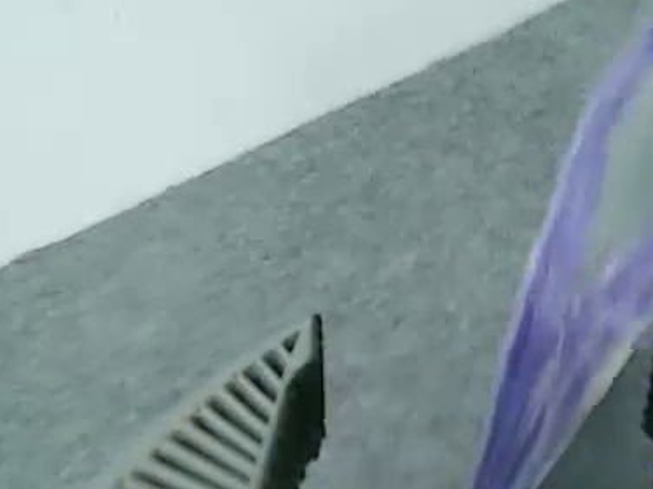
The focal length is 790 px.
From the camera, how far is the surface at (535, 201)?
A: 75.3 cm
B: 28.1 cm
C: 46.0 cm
C: 46.0 cm

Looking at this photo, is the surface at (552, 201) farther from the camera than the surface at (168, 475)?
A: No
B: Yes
B: Yes

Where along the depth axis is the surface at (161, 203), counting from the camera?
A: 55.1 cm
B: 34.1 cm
A: 55.1 cm

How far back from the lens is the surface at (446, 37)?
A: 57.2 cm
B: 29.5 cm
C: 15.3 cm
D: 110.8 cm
A: 57.2 cm

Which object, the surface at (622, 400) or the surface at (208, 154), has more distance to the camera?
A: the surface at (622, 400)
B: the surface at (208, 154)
B: the surface at (208, 154)

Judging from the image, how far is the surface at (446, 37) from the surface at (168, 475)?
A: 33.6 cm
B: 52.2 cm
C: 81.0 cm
B: 52.2 cm

